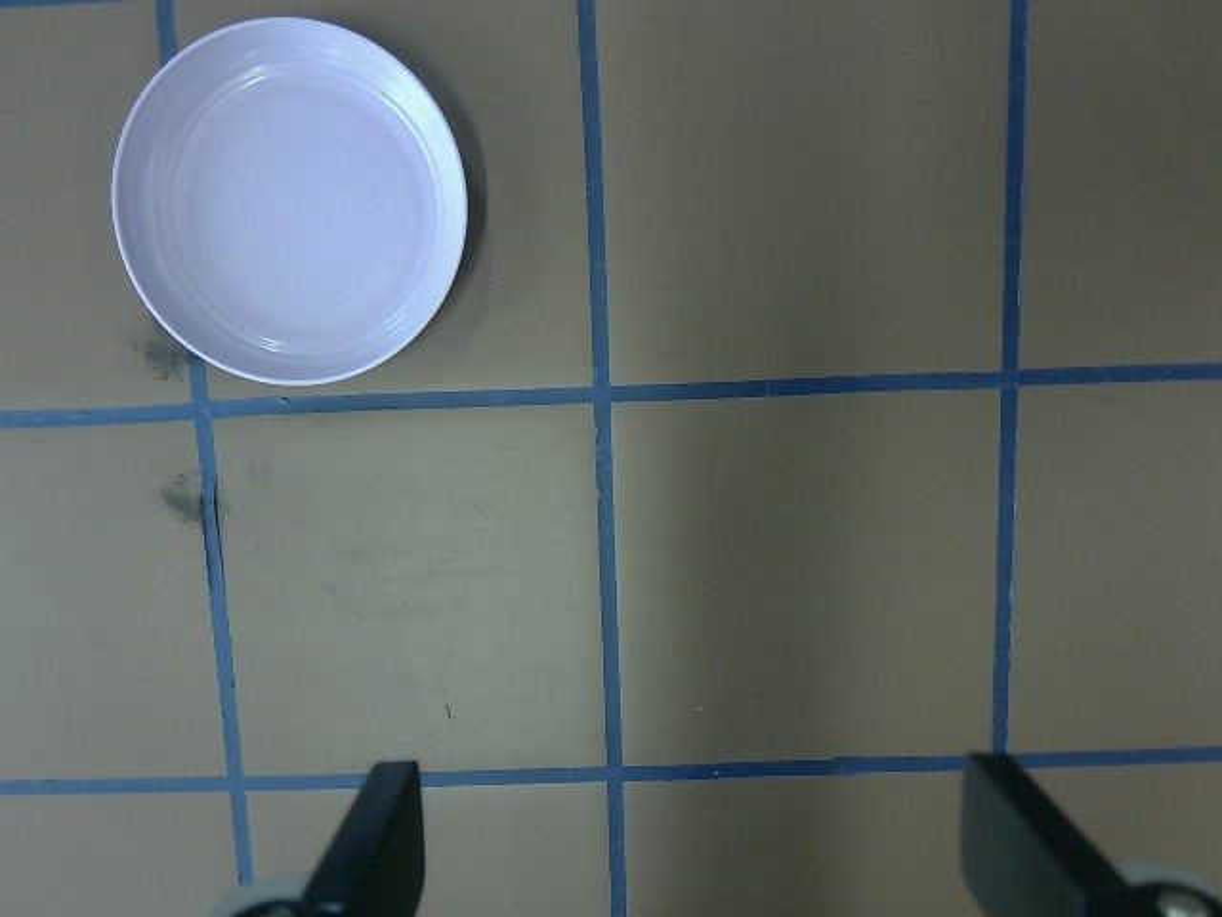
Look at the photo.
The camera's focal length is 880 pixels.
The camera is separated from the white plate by 512 millimetres.
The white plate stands 22 millimetres high.
